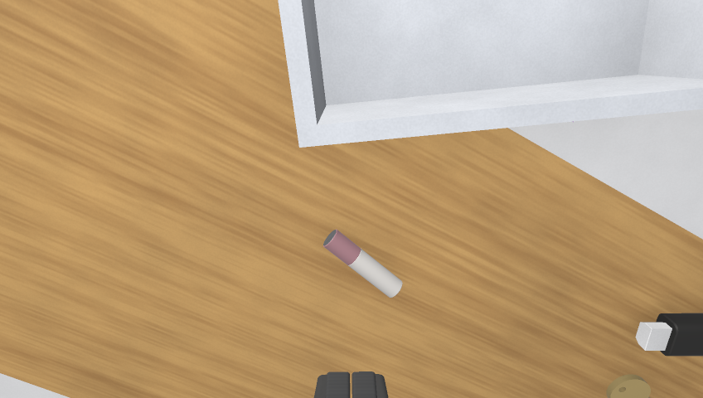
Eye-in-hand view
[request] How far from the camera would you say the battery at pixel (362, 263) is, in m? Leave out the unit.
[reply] 0.188
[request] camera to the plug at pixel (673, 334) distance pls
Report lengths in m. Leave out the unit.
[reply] 0.200
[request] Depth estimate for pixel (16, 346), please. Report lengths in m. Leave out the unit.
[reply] 0.216
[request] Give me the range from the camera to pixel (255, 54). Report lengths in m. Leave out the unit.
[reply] 0.164
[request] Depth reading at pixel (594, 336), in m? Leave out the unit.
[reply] 0.216
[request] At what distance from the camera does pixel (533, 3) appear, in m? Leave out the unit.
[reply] 0.155
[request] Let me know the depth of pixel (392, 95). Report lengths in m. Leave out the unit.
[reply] 0.167
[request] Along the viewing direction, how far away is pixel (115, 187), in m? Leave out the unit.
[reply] 0.184
